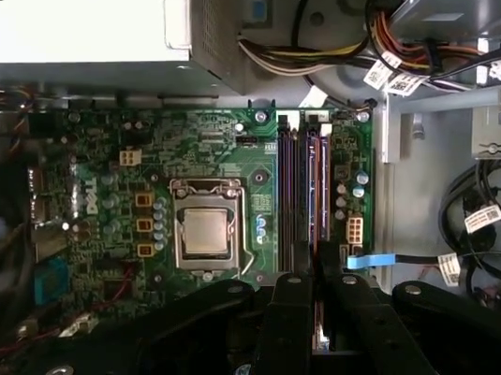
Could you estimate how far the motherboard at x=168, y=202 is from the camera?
Estimated at 265mm.
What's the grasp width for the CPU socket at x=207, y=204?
roughly 49mm
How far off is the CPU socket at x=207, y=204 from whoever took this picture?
263mm from the camera.
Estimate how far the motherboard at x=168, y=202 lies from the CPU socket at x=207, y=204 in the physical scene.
Roughly 29mm.
